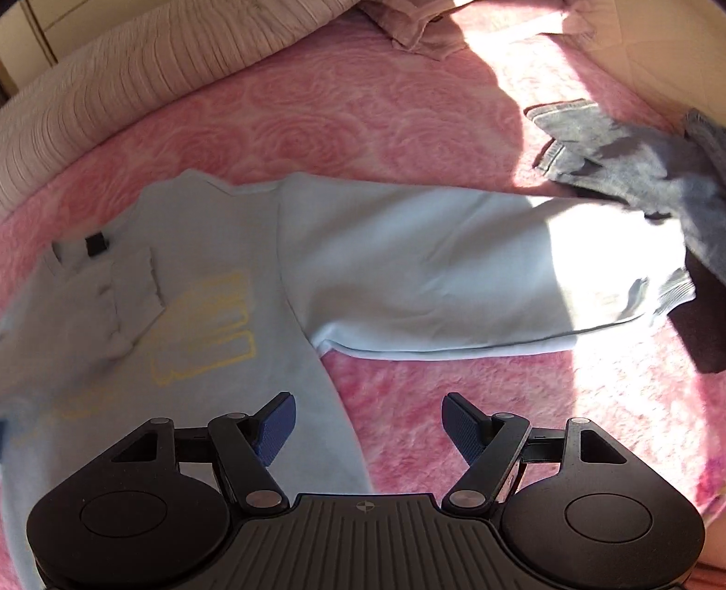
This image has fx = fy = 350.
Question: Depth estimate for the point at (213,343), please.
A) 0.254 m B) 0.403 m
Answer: A

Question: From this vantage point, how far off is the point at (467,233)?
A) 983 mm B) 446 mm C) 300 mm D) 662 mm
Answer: C

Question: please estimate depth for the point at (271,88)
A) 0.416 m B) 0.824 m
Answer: A

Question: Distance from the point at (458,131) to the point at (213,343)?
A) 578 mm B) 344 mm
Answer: B

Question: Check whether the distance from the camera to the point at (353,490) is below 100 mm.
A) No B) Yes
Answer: A

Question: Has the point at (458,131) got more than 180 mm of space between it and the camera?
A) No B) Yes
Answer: B

